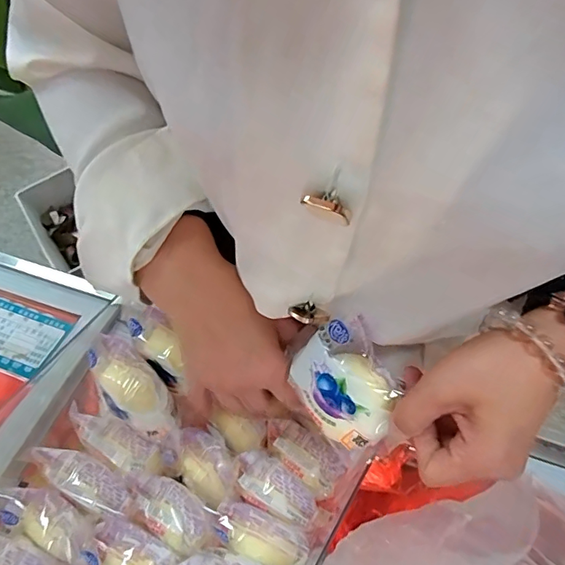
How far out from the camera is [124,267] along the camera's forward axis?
287 mm

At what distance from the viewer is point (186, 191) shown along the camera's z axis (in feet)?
0.955

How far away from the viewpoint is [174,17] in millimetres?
191

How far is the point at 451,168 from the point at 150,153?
191mm

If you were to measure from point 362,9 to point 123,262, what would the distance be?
198 mm

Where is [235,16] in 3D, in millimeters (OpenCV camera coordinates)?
(-17, -96, 172)

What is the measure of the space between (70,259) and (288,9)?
108.9 centimetres

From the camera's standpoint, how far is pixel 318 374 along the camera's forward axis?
29.7 centimetres

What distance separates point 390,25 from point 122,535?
0.372 m

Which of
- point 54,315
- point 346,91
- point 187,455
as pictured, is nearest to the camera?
point 346,91

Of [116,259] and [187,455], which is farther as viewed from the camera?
[187,455]

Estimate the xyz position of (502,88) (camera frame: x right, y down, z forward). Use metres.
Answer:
(0.071, -0.063, 0.153)

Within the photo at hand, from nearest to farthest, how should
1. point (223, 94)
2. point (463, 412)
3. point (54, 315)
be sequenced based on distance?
point (223, 94) → point (463, 412) → point (54, 315)

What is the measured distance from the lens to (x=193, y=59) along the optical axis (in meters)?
0.194

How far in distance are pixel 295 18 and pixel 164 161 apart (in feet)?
0.497

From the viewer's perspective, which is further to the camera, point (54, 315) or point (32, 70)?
point (54, 315)

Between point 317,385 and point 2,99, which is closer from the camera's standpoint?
point 317,385

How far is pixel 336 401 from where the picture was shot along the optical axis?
0.292 m

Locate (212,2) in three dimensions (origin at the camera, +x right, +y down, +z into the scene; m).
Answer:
(-0.026, -0.102, 0.174)

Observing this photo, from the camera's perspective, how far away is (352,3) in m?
0.155

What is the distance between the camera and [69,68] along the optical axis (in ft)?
0.956

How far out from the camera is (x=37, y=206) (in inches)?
43.08
